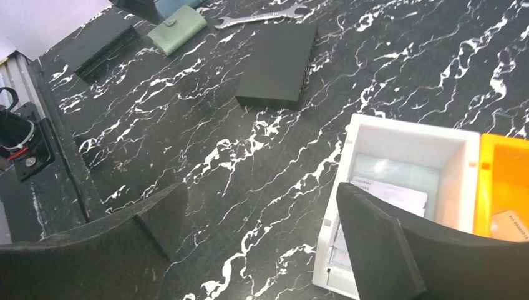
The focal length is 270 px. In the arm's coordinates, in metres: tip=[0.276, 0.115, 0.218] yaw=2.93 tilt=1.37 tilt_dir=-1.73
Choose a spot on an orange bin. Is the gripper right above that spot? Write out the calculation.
Orange bin: pixel (499, 181)
Going straight down, the gripper lands at: (296, 245)
Gap right in the image ≈ 0.232 m
Gap up in the image ≈ 0.055 m
Image right, in the arm's axes = (cos(yaw), sin(yaw)) = (cos(2.93), sin(2.93)) = (-0.978, 0.210)
Image up, in the arm's axes = (-sin(yaw), cos(yaw)) = (-0.210, -0.978)
Move = gap right × image right + gap up × image up = 0.232 × (-0.978, 0.210) + 0.055 × (-0.210, -0.978) = (-0.238, -0.005) m
Goal = tip + move = (0.276, 0.115) + (-0.238, -0.005) = (0.038, 0.110) m
Length of the move = √((-0.238)² + (-0.005)²) = 0.238 m
Lined up (within 0.02 m)? 0.238 ≥ 0.02, so no
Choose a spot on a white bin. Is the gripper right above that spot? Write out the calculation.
White bin: pixel (406, 134)
Going straight down, the gripper lands at: (296, 245)
Gap right in the image ≈ 0.130 m
Gap up in the image ≈ 0.093 m
Image right, in the arm's axes = (cos(yaw), sin(yaw)) = (cos(2.93), sin(2.93)) = (-0.978, 0.210)
Image up, in the arm's axes = (-sin(yaw), cos(yaw)) = (-0.210, -0.978)
Move = gap right × image right + gap up × image up = 0.130 × (-0.978, 0.210) + 0.093 × (-0.210, -0.978) = (-0.147, -0.064) m
Goal = tip + move = (0.276, 0.115) + (-0.147, -0.064) = (0.129, 0.051) m
Length of the move = √((-0.147)² + (-0.064)²) = 0.160 m
Lined up (within 0.02 m)? 0.160 ≥ 0.02, so no
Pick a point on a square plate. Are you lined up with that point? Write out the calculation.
Square plate: pixel (277, 65)
Going straight down, the gripper lands at: (296, 245)
Gap right in the image ≈ -0.008 m
Gap up in the image ≈ 0.266 m
Image right, in the arm's axes = (cos(yaw), sin(yaw)) = (cos(2.93), sin(2.93)) = (-0.978, 0.210)
Image up, in the arm's axes = (-sin(yaw), cos(yaw)) = (-0.210, -0.978)
Move = gap right × image right + gap up × image up = -0.008 × (-0.978, 0.210) + 0.266 × (-0.210, -0.978) = (-0.048, -0.262) m
Goal = tip + move = (0.276, 0.115) + (-0.048, -0.262) = (0.228, -0.147) m
Length of the move = √((-0.048)² + (-0.262)²) = 0.266 m
Lined up (within 0.02 m)? 0.266 ≥ 0.02, so no
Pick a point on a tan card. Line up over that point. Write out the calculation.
Tan card: pixel (513, 227)
Going straight down, the gripper lands at: (296, 245)
Gap right in the image ≈ 0.228 m
Gap up in the image ≈ 0.006 m
Image right, in the arm's axes = (cos(yaw), sin(yaw)) = (cos(2.93), sin(2.93)) = (-0.978, 0.210)
Image up, in the arm's axes = (-sin(yaw), cos(yaw)) = (-0.210, -0.978)
Move = gap right × image right + gap up × image up = 0.228 × (-0.978, 0.210) + 0.006 × (-0.210, -0.978) = (-0.224, 0.042) m
Goal = tip + move = (0.276, 0.115) + (-0.224, 0.042) = (0.052, 0.157) m
Length of the move = √((-0.224)² + 0.042²) = 0.228 m
Already lined up (within 0.02 m)? 0.228 ≥ 0.02, so no
